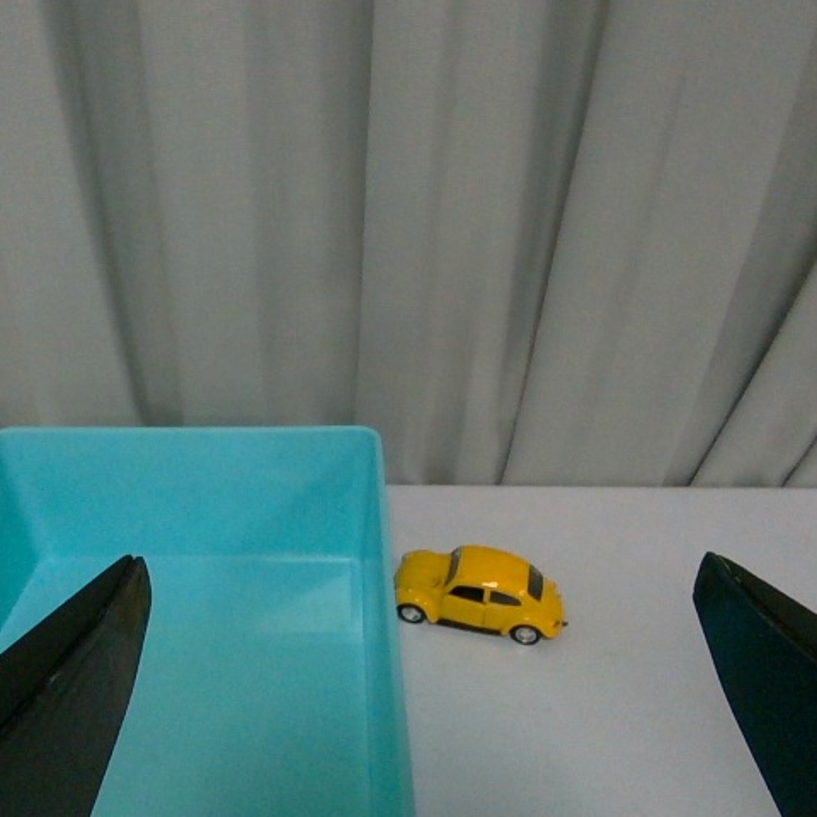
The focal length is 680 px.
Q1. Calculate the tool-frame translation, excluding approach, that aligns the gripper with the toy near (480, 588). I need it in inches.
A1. 2.7 in right, 8.6 in down

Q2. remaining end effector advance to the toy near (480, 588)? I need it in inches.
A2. roughly 8.7 in

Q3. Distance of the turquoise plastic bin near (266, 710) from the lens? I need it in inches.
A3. roughly 14.6 in

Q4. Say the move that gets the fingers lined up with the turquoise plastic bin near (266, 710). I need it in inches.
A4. 2.1 in left, 10.0 in down

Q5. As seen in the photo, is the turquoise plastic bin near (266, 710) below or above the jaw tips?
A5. below

